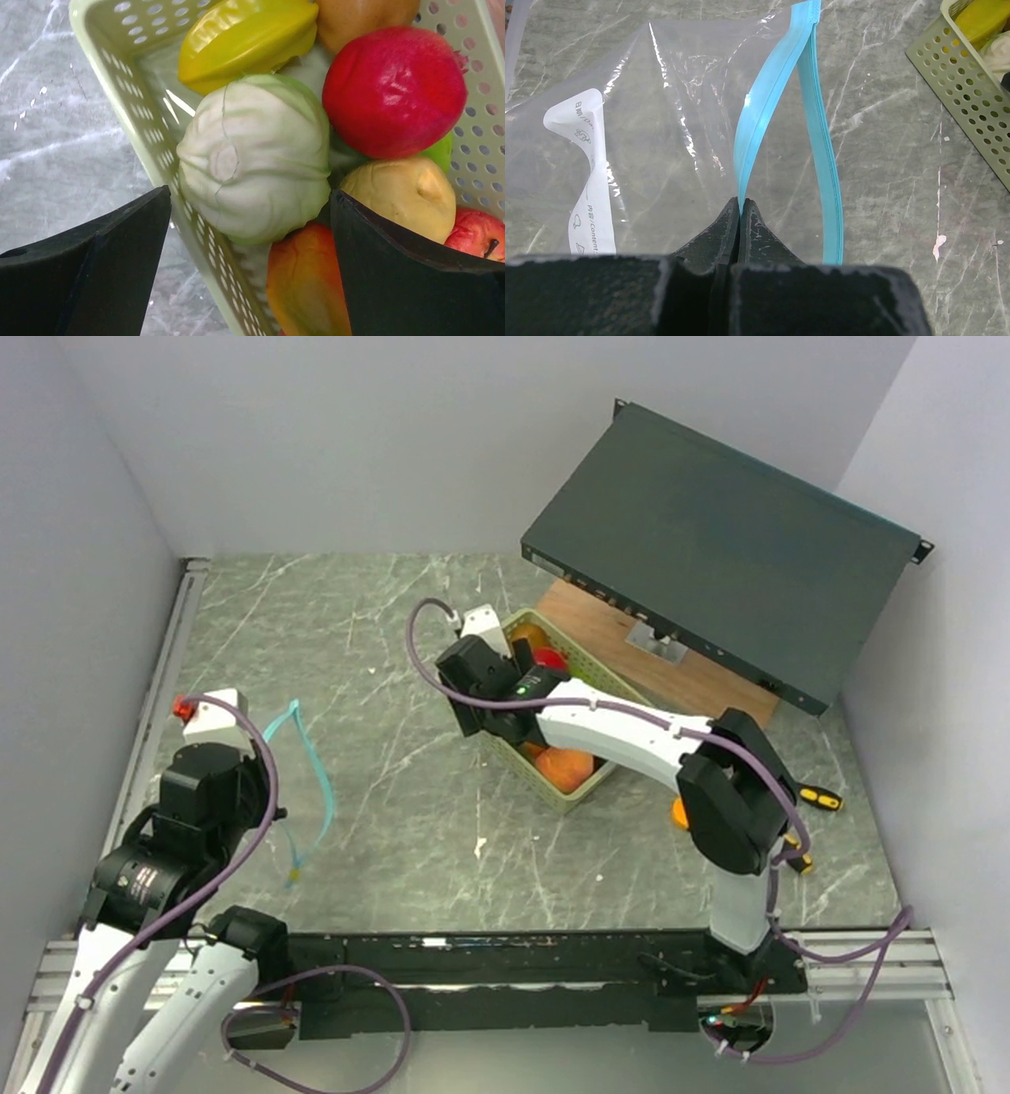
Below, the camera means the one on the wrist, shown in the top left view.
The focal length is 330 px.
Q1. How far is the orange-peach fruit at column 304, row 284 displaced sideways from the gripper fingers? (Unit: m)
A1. 0.028 to the right

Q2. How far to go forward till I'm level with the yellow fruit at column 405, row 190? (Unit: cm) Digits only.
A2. 2.0

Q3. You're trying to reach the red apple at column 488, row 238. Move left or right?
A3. right

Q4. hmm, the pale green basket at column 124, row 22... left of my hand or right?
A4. left

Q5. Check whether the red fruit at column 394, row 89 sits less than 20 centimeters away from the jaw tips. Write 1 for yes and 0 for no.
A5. 1

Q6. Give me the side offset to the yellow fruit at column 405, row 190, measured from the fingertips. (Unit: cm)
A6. 8.7 to the right

